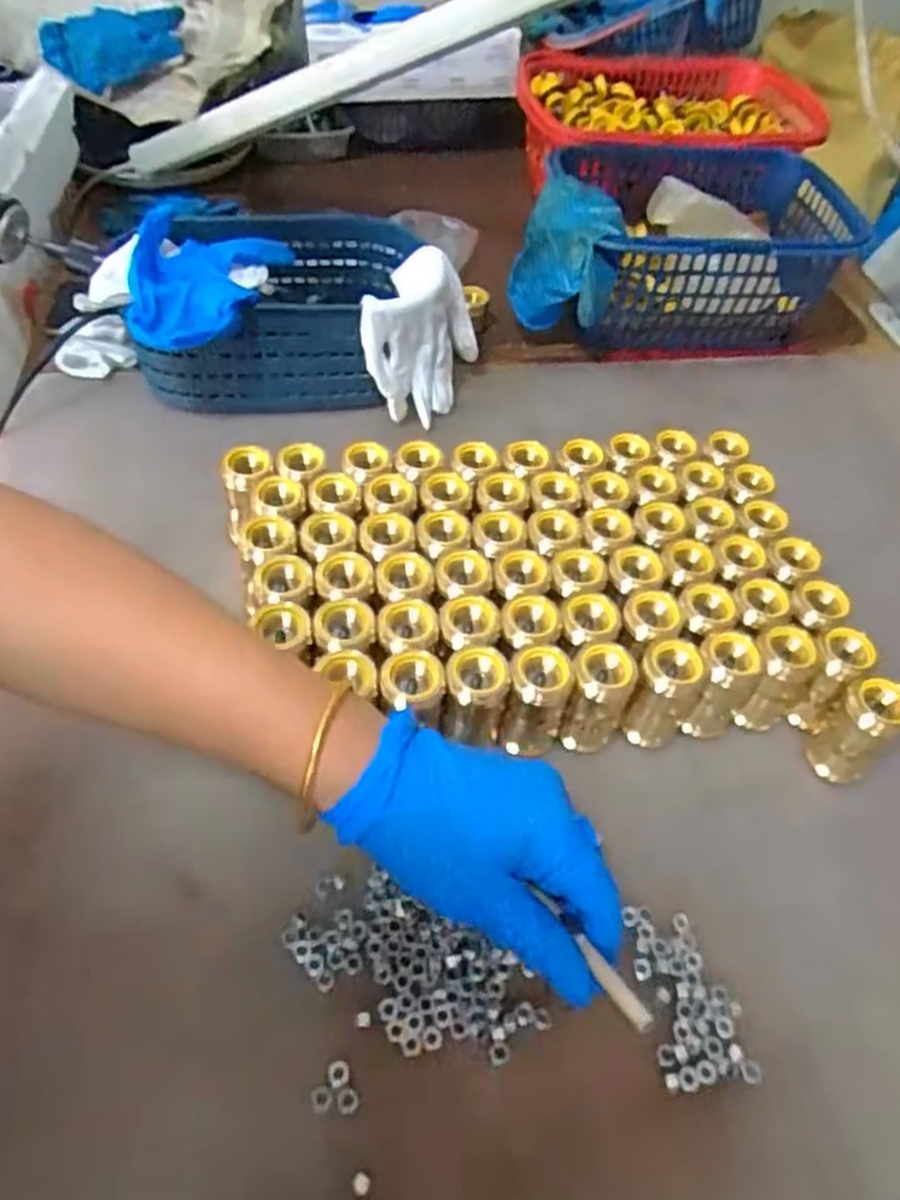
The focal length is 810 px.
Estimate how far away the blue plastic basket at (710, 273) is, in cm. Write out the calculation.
Opposite edges: (552, 158), (868, 238)
Actual size ≈ 29.1 cm
Size in pixels = √((868 - 552)² + (238 - 158)²) = 326 px
Distance from the camera = focal length × actual size / size in pixels = 810 × 29.1 / 326 = 72.3 cm
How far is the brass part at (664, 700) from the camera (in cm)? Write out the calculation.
Opposite edges: (682, 638), (651, 748)
Actual size ≈ 6.1 cm
Size in pixels = √((682 - 651)² + (748 - 638)²) = 114 px
Distance from the camera = focal length × actual size / size in pixels = 810 × 6.1 / 114 = 43.3 cm
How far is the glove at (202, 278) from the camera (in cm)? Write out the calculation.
Opposite edges: (150, 209), (292, 263)
Actual size ≈ 10.7 cm
Size in pixels = √((292 - 150)² + (263 - 209)²) = 152 px
Distance from the camera = focal length × actual size / size in pixels = 810 × 10.7 / 152 = 57.0 cm
